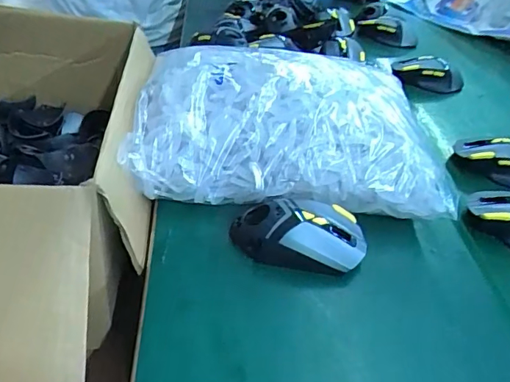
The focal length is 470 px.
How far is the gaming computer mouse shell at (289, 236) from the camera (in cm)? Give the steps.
Endpoints: (230, 226), (366, 249)
Real size: about 12.6 cm
Size in pixels = sqrt((366 - 230)^2 + (249 - 226)^2) = 138 px
Distance from the camera = focal length * real size / size in pixels = 470 * 12.6 / 138 = 42.9 cm
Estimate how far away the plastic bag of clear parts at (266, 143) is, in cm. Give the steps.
Endpoints: (118, 150), (448, 173)
Real size: about 34.9 cm
Size in pixels = sqrt((448 - 118)^2 + (173 - 150)^2) = 331 px
Distance from the camera = focal length * real size / size in pixels = 470 * 34.9 / 331 = 49.6 cm
